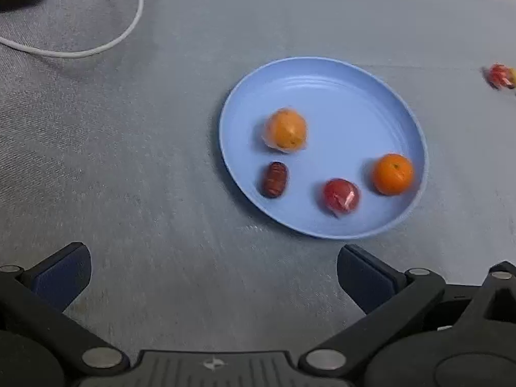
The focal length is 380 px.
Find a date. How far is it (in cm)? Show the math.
Position in the image: (274, 179)
Opposite edges: (271, 198), (277, 162)
Size in pixels = √((277 − 271)² + (198 − 162)²) = 36 px
Physical size ≈ 3.2 cm
Depth = focal length × physical size / size in pixels = 380 × 3.2 / 36 = 33.8 cm
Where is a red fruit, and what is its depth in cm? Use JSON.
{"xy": [341, 195], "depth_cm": 30.4}
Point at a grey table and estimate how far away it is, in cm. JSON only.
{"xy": [74, 146], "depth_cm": 24.0}
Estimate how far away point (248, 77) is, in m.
0.370
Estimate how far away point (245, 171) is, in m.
0.333
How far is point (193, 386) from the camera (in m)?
0.053
